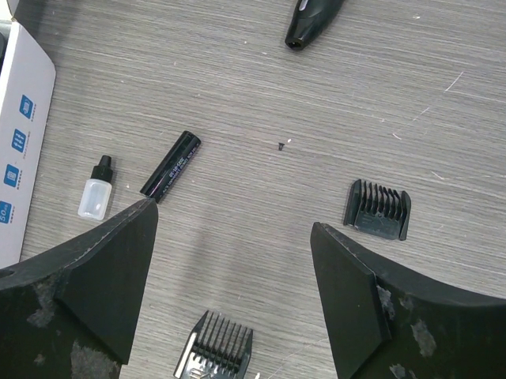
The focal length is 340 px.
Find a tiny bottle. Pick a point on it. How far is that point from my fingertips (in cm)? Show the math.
Where the fingertips would meet: at (228, 229), depth: about 14.9 cm
Tiny bottle: at (96, 193), depth: about 27.8 cm
Ahead = object depth - fingertip depth = 27.8 - 14.9 = 12.9 cm
Right of the fingertips: about -11.0 cm
Down from the fingertips: about -1.5 cm
Total distance = sqrt(ahead^2 + right^2 + down^2) = sqrt(12.9^2 + (-11.0)^2 + (-1.5)^2) = 17.0 cm
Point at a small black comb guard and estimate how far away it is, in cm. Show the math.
Position in the image: (379, 208)
Edge pixels: (347, 202), (408, 218)
Apparent span = sqrt((408 - 347)^2 + (218 - 202)^2) = 63 px
True span: about 5.0 cm
Distance = focal length * true span / apparent span = 340 * 5.0 / 63 = 27.0 cm
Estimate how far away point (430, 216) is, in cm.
28.4
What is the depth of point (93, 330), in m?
0.091
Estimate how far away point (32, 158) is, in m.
0.286
